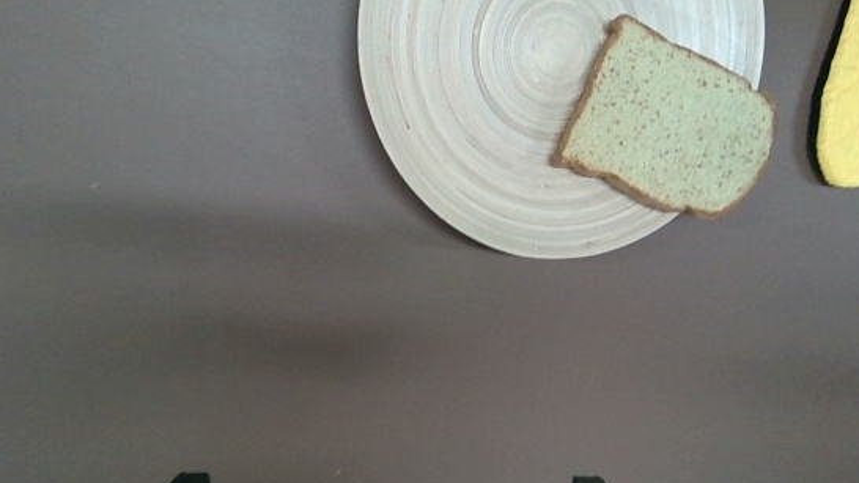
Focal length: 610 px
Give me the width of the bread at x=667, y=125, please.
5.6 in.
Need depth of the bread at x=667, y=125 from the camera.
17.5 in.
